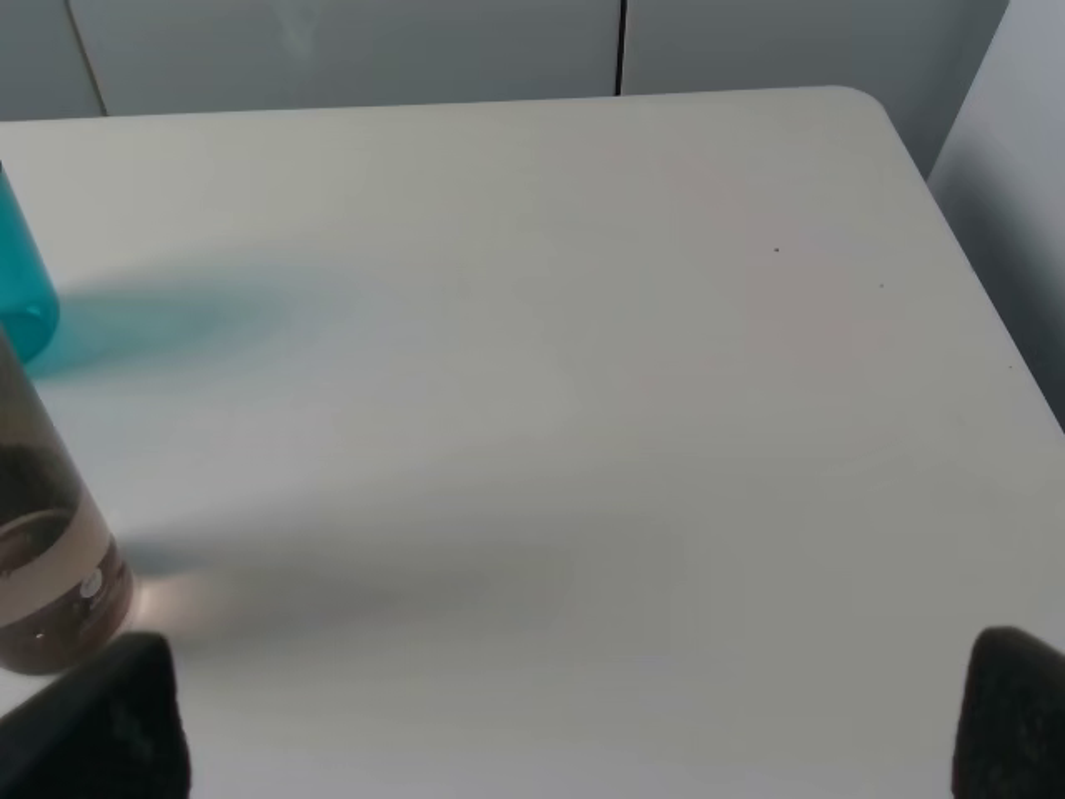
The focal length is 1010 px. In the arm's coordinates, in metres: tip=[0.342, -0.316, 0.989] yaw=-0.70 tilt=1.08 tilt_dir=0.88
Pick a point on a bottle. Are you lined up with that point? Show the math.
Bottle: at (42, 548)
Going straight down, the gripper lands: below the image
Offset right in the image ≈ -0.164 m
Offset up in the image ≈ 0.129 m
Image right, in the arm's axes = (cos(yaw), sin(yaw)) = (cos(-0.70), sin(-0.70)) = (0.765, -0.644)
Image up, in the arm's axes = (-sin(yaw), cos(yaw)) = (0.644, 0.765)
Move = offset right · image right + offset up · image up = -0.164 · (0.765, -0.644) + 0.129 · (0.644, 0.765) = (-0.042, 0.204) m
Target = tip + move = (0.342, -0.316) + (-0.042, 0.204) = (0.300, -0.112) m
Distance to move = √((-0.042)² + 0.204²) = 0.208 m
Lined up (within 0.02 m)? 0.208 ≥ 0.02, so no
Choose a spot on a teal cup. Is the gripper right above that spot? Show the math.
Teal cup: at (22, 283)
Going straight down, the gripper lands: below the image
Offset right in the image ≈ -0.238 m
Offset up in the image ≈ 0.303 m
Image right, in the arm's axes = (cos(yaw), sin(yaw)) = (cos(-0.70), sin(-0.70)) = (0.765, -0.644)
Image up, in the arm's axes = (-sin(yaw), cos(yaw)) = (0.644, 0.765)
Move = offset right · image right + offset up · image up = -0.238 · (0.765, -0.644) + 0.303 · (0.644, 0.765) = (0.013, 0.385) m
Target = tip + move = (0.342, -0.316) + (0.013, 0.385) = (0.355, 0.069) m
Distance to move = √(0.013² + 0.385²) = 0.385 m
Lined up (within 0.02 m)? 0.385 ≥ 0.02, so no
